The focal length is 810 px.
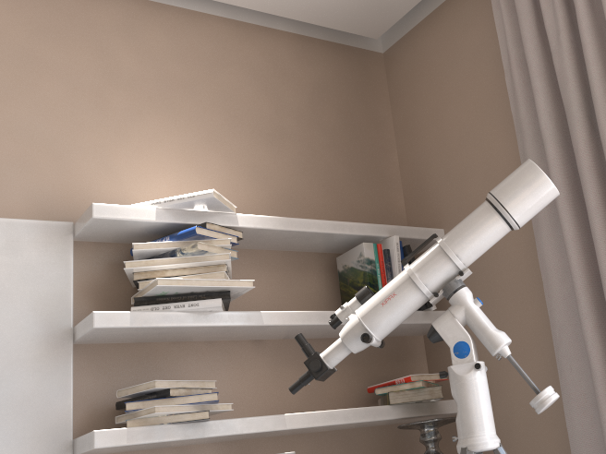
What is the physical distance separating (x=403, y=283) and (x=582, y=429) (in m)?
0.81

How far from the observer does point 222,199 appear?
8.70 feet

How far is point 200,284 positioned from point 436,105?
4.24ft

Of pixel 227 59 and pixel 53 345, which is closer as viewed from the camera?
pixel 53 345

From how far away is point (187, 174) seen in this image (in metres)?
2.97

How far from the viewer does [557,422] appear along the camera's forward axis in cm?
258

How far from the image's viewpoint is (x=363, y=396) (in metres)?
3.02

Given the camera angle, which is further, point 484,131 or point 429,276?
point 484,131

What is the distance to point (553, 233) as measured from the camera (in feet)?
8.23

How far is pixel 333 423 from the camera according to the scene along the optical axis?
2.67m

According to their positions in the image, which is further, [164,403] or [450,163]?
[450,163]

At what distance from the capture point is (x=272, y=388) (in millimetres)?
2863

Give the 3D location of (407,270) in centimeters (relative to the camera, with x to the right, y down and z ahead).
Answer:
(26, 11, 199)

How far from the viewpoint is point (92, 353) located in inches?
103

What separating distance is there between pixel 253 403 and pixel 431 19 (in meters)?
1.69

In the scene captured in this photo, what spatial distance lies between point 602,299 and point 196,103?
5.33 feet

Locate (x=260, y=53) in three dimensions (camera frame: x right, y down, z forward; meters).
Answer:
(-0.17, -0.70, 3.29)

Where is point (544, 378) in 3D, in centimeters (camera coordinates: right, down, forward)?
(80, 51, 264)

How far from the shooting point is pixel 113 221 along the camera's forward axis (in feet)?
8.41

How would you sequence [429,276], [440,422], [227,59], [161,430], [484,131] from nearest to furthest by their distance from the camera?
[429,276], [161,430], [440,422], [484,131], [227,59]

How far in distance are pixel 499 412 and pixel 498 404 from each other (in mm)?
28

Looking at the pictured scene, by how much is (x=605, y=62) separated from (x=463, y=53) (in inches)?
33.5

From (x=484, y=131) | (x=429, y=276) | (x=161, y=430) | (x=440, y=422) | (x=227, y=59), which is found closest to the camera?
(x=429, y=276)
